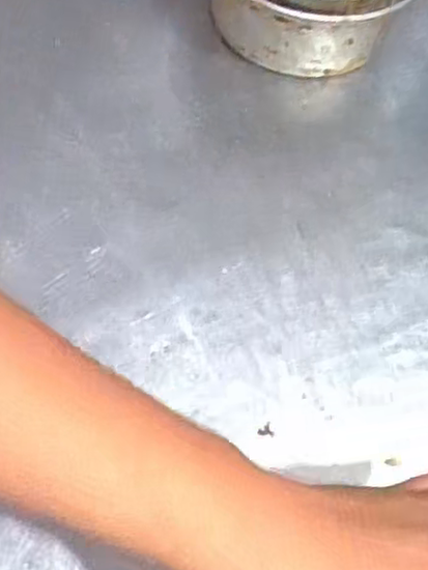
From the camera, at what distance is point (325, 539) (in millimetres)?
234

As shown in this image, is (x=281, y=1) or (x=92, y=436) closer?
(x=92, y=436)

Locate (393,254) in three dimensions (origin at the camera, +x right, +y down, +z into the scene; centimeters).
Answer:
(12.0, -2.1, 47.7)

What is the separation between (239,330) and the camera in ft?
1.42

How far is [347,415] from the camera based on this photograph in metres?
0.41

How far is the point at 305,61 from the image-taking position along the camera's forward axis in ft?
1.62

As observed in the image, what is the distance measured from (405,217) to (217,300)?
152 mm

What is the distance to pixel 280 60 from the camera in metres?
0.50

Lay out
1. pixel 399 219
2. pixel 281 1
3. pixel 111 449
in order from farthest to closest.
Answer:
1. pixel 399 219
2. pixel 281 1
3. pixel 111 449

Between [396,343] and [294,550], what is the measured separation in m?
0.23

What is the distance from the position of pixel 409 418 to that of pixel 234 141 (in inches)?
9.68

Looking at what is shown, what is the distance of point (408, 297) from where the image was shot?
45.4 centimetres

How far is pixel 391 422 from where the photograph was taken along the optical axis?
1.361 feet

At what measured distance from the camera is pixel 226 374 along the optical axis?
1.366 ft

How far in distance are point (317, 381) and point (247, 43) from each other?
244 millimetres

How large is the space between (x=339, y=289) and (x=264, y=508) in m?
0.24

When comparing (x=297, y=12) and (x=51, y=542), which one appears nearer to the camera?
(x=51, y=542)

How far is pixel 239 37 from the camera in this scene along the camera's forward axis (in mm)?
491

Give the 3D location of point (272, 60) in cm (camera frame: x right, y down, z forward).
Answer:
(4.2, -16.3, 50.3)

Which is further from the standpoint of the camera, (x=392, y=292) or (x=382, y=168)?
(x=382, y=168)

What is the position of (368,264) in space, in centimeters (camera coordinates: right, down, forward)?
(10.2, -1.4, 47.2)

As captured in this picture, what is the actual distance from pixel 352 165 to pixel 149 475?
1.162 feet

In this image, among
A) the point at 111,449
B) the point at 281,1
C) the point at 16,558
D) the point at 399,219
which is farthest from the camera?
the point at 399,219
